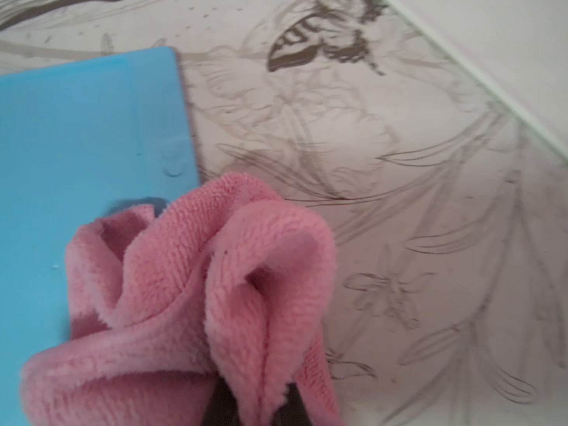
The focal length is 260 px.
[request] Judge whether point (154, 114) lies more than 200 mm away from the camera.
[reply] no
[request] point (535, 380) or point (256, 356) nearer to camera
[reply] point (256, 356)
[request] Is it point (163, 27) or point (174, 215) that's closer to the camera?
[reply] point (174, 215)
